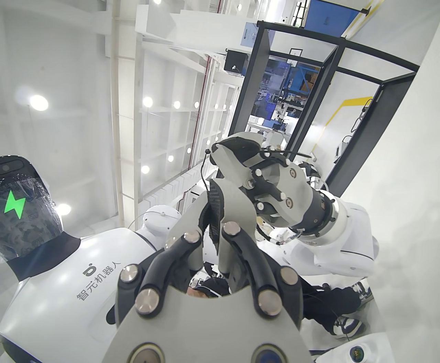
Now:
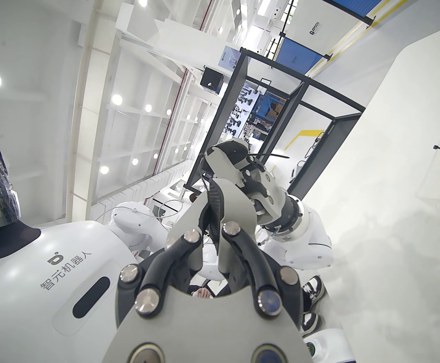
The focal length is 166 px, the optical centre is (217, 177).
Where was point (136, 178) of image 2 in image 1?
[173, 174]
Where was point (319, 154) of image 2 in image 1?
[367, 127]
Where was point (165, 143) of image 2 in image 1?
[196, 136]
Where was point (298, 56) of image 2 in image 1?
[331, 17]
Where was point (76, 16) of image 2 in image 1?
[98, 29]
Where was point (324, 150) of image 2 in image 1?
[373, 123]
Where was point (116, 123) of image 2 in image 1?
[150, 124]
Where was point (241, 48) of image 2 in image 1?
[258, 22]
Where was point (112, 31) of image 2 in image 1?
[133, 35]
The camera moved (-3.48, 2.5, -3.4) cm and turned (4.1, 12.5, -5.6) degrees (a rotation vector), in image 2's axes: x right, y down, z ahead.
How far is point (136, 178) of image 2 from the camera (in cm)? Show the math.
Match in image 1: (173, 174)
Lens distortion: small
Without the rotation = (173, 174) rotated by (-4.1, -12.5, 5.6) degrees = (131, 180)
Parallax in x = 131 - 136 = -5 px, too small to triangulate
Estimated depth ≈ 438.0 cm
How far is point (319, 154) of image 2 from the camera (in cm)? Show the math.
Match in image 1: (367, 127)
Lens distortion: too large to triangulate
Estimated depth ≈ 104.2 cm
